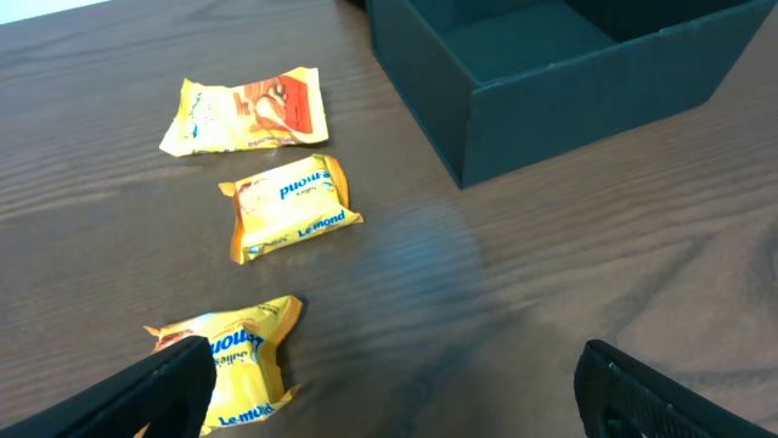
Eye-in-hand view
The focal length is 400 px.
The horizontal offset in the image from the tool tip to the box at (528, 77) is 71 millimetres right.
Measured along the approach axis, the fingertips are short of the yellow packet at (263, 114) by 214 millimetres.
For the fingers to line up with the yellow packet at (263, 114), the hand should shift 91 millimetres left.
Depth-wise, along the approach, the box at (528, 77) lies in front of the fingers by 144 millimetres.
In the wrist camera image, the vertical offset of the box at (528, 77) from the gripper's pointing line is 49 millimetres up.
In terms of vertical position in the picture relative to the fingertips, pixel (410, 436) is further down.
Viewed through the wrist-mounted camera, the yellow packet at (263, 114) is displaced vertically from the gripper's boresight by 16 millimetres up.
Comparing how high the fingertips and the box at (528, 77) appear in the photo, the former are lower.
